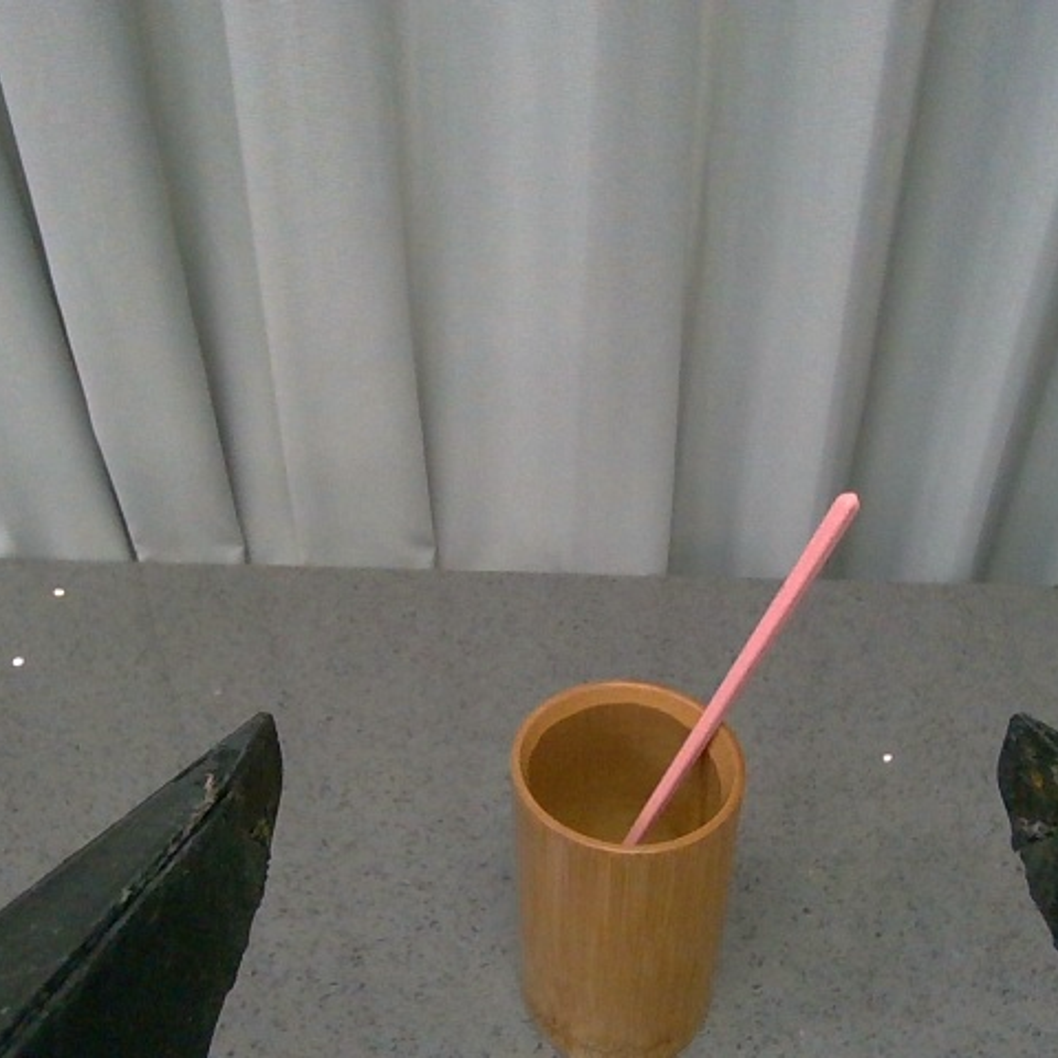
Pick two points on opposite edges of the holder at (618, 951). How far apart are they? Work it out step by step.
True size ≈ 7.4 cm
Edge pixels: (519, 869), (730, 869)
Apparent size = 730 - 519 = 211 px
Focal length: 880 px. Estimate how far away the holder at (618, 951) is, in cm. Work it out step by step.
Distance = focal length · true size / apparent size = 880 · 7.4 / 211 = 30.9 cm
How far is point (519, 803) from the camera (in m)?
0.295
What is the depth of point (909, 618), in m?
0.596
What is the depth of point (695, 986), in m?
0.328
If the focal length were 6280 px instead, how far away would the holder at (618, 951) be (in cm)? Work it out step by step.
Distance = focal length · true size / apparent size = 6280 · 7.4 / 211 = 220.2 cm
